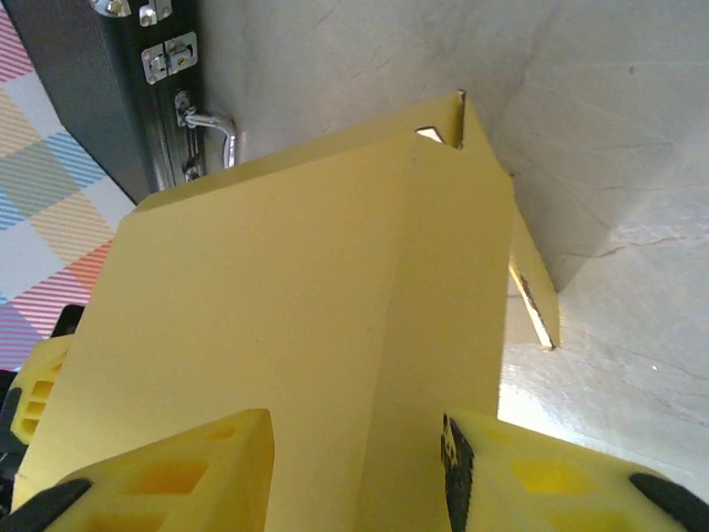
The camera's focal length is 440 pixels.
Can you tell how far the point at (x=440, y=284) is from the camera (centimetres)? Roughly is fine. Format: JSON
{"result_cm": 11}

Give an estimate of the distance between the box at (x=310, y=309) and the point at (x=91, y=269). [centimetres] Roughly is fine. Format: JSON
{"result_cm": 71}

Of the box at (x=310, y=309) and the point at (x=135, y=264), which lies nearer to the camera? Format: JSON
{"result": "box at (x=310, y=309)"}

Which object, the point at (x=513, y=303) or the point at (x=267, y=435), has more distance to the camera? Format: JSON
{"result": "point at (x=513, y=303)"}

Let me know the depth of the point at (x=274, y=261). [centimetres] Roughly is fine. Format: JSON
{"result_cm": 14}

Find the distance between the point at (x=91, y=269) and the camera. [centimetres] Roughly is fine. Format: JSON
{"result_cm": 70}

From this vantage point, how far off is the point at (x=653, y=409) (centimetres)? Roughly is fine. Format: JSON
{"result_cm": 22}

